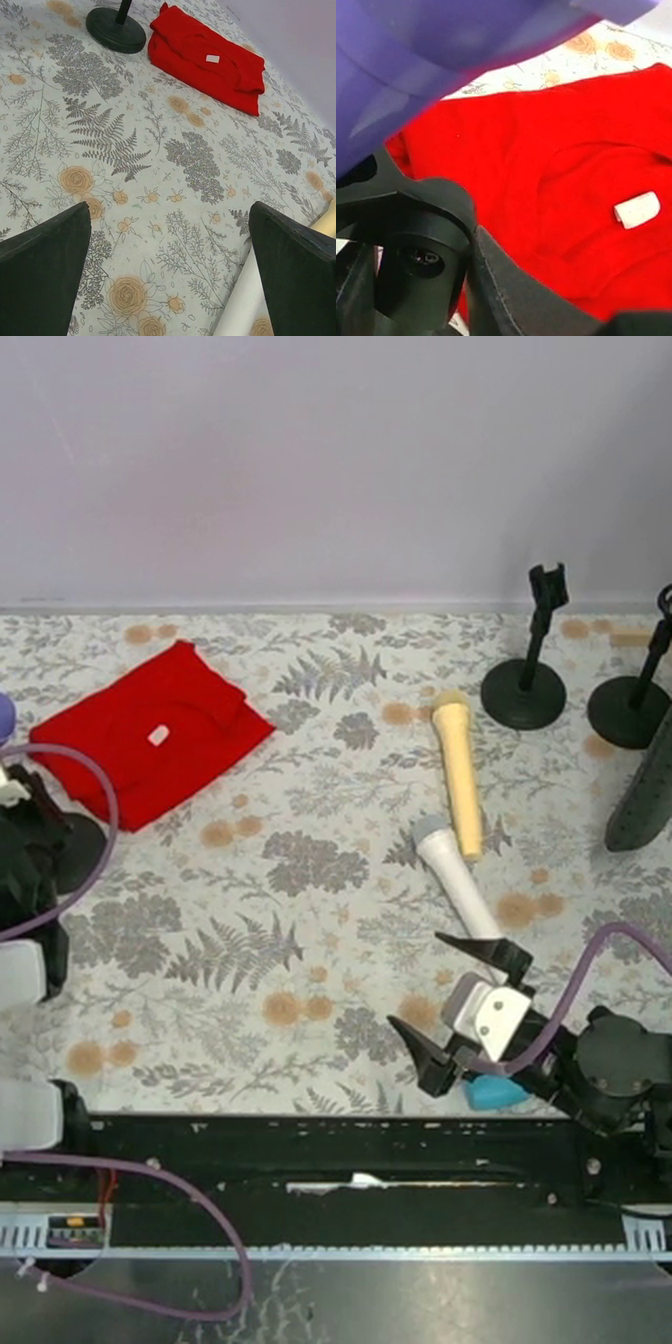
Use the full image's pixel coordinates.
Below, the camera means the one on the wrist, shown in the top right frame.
Looking at this photo, what's the depth of point <442, 157>? Around 11.8 inches
Looking at this photo, what's the depth of the purple microphone at <402, 34>? Around 2.9 inches
Looking at this photo, what's the depth of the red cloth at <635, 150>? Around 14.2 inches
Looking at this photo, what's the depth of point <362, 89>? Around 3.3 inches
Looking at this photo, what's the depth of point <577, 17>? Around 2.9 inches
Looking at this photo, what's the depth of point <629, 150>? Around 14.1 inches
Taking depth into account, what's the distance between the purple microphone at <402, 34> and the red cloth at <635, 150>? Around 12.0 inches
What's the camera depth reading for point <363, 213>? Around 4.3 inches
